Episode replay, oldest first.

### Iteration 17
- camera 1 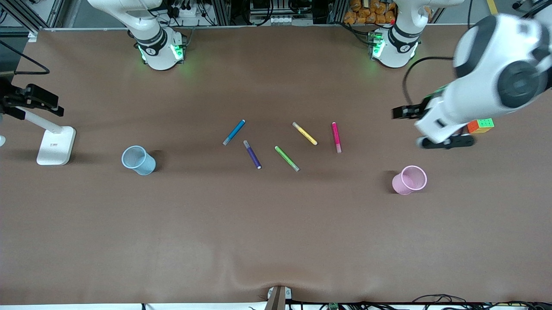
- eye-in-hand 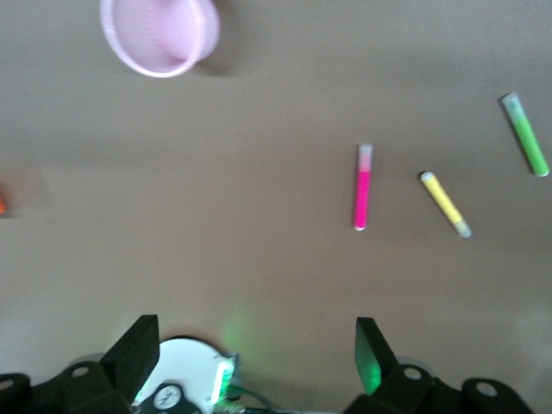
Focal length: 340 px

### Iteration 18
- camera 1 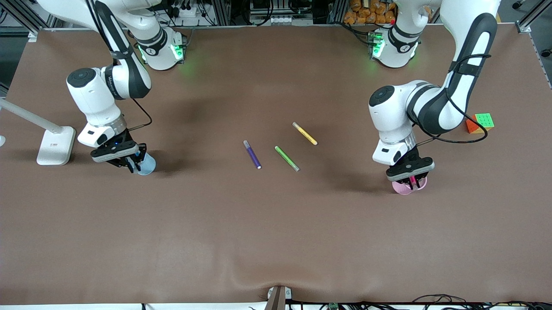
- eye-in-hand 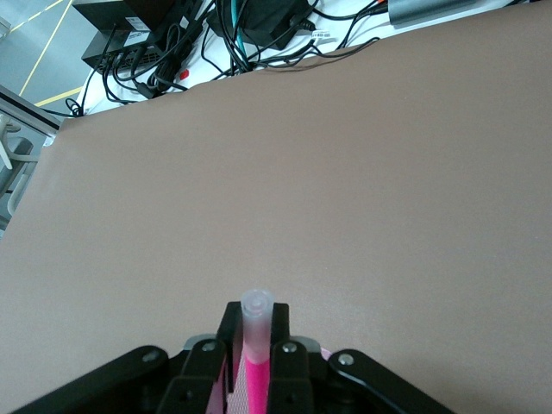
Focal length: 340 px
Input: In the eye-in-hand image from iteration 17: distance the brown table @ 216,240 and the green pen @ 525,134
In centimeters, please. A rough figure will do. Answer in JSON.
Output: {"value_cm": 46}
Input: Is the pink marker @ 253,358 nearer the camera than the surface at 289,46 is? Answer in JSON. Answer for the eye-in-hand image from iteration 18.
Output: {"value": true}
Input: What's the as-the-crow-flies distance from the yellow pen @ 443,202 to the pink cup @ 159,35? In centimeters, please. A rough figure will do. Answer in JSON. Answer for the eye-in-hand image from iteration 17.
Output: {"value_cm": 43}
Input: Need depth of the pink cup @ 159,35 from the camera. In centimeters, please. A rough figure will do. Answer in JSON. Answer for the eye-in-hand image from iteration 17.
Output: {"value_cm": 38}
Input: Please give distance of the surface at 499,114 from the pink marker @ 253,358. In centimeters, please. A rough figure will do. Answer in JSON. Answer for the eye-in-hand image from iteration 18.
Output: {"value_cm": 31}
